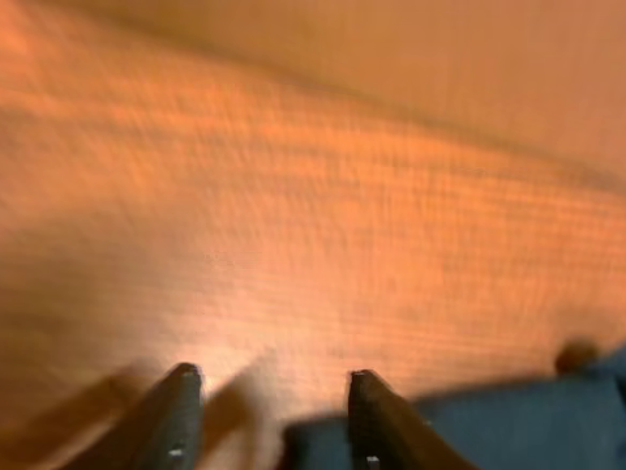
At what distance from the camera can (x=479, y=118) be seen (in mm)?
205

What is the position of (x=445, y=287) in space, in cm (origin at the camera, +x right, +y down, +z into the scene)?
(5.4, 2.2, 17.9)

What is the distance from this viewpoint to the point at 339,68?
0.588ft

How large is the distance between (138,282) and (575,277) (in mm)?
200

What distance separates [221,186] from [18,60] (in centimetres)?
8.1

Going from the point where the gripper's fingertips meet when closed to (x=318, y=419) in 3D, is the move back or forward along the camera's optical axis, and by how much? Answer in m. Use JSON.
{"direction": "forward", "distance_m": 0.043}

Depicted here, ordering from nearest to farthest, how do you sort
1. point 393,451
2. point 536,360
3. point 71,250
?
1. point 393,451
2. point 71,250
3. point 536,360

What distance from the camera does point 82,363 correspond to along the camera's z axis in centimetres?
11.5

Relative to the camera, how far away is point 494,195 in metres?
0.211

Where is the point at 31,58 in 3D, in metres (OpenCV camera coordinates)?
(-0.098, -0.062, 0.139)

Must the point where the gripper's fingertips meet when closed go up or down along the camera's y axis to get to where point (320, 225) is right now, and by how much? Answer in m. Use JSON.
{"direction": "up", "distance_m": 0.038}

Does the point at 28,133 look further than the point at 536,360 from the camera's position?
No

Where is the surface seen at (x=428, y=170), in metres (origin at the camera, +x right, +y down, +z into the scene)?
(0.052, -0.029, 0.199)

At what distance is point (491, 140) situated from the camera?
21.9cm

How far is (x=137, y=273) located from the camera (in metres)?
0.130

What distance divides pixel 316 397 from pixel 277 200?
0.071m

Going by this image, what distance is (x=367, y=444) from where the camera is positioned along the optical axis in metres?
0.080

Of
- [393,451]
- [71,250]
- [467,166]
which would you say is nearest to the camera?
[393,451]

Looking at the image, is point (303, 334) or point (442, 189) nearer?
point (303, 334)

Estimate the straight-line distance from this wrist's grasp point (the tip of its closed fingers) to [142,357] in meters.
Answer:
0.050

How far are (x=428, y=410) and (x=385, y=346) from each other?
27 millimetres

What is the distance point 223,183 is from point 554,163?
0.596ft

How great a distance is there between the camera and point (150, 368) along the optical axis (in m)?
0.122

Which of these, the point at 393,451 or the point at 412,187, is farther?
the point at 412,187

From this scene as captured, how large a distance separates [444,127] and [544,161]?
64 millimetres

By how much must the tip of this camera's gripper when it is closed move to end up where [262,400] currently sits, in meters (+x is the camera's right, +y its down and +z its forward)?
(-0.007, 0.018, 0.038)

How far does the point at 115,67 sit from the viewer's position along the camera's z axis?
5.95 inches
